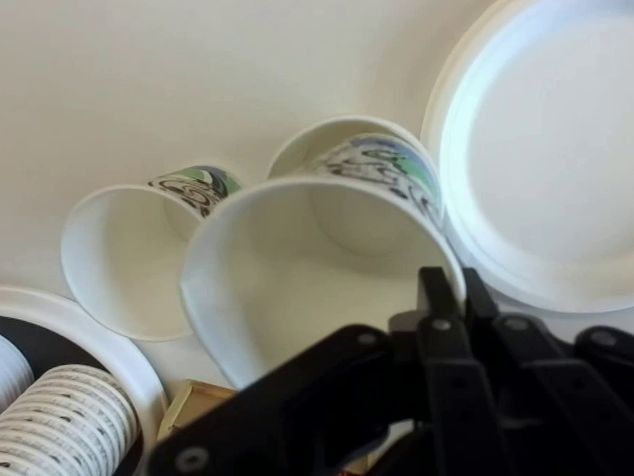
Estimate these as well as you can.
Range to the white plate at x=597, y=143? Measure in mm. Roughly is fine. 334mm
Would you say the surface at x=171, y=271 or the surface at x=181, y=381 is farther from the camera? the surface at x=181, y=381
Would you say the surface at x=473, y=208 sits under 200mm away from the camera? no
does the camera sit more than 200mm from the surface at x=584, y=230 yes
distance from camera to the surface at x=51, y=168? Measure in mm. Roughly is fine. 387mm
